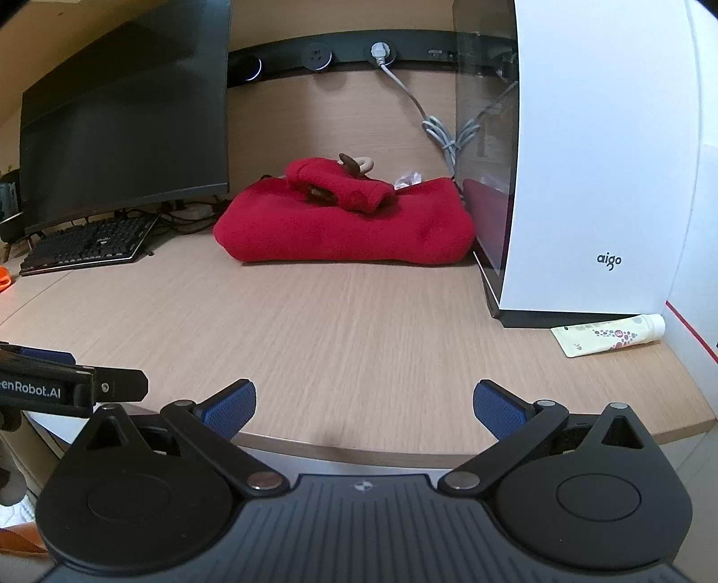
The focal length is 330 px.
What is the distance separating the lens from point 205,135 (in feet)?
1.42

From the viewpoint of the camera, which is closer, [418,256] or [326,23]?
[418,256]

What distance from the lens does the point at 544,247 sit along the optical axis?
243mm

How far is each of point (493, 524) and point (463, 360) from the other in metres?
0.21

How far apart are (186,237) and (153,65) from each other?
346 millimetres

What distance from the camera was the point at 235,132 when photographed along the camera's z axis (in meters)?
0.60

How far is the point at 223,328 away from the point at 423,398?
198 mm

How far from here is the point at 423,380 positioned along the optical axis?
234mm

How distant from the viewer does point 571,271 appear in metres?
0.25

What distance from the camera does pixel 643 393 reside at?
19.6 centimetres

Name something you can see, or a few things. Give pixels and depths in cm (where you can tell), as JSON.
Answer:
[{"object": "white computer case", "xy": [597, 157], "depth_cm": 19.8}, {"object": "tube", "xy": [610, 339], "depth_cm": 24.2}, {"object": "dark monitor", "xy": [126, 112], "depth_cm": 41.0}, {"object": "grey cable", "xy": [440, 130]}]

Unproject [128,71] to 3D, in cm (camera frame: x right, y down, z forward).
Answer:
(-43.6, -43.2, 37.5)

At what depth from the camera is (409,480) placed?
0.06m

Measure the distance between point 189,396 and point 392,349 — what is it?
16.4 cm

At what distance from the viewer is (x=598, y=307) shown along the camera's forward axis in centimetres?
26.3

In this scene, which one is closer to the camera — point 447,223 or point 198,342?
point 198,342

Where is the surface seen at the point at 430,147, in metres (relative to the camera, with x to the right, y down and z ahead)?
(0.123, -0.311, 0.591)

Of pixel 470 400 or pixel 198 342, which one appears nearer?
pixel 470 400
